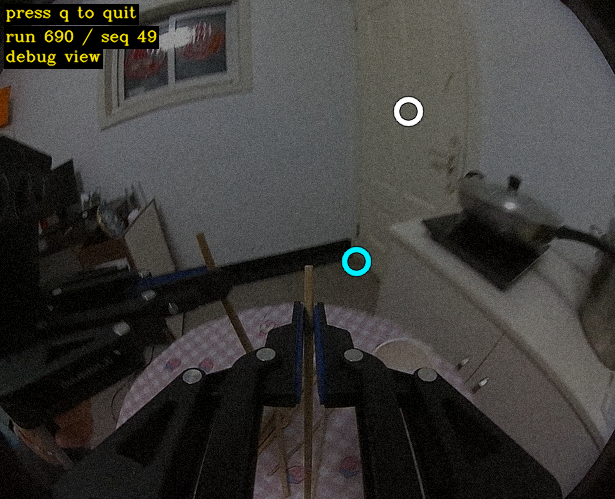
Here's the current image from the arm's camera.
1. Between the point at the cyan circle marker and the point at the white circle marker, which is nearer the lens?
The point at the white circle marker.
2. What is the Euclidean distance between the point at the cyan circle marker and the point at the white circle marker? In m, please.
1.185 m.
